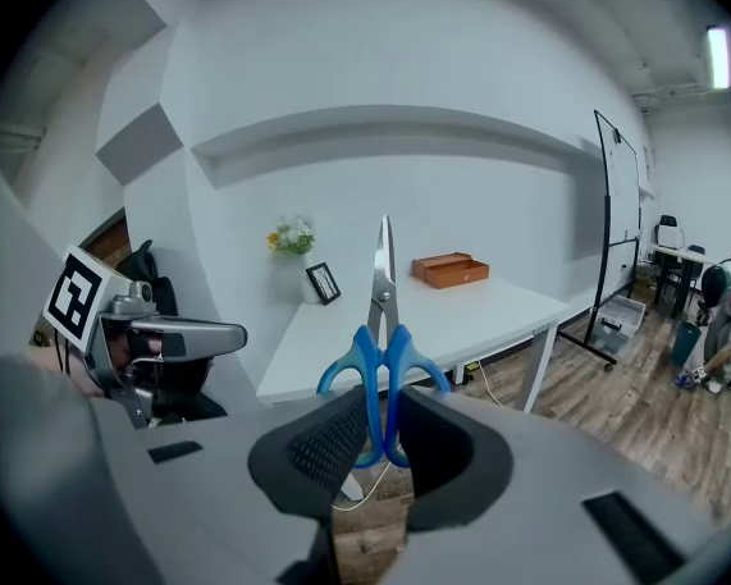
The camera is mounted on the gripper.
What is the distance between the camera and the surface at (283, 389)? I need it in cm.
About 36.2 centimetres.
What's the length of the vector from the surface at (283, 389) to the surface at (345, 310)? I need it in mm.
Somewhere around 414 millimetres.
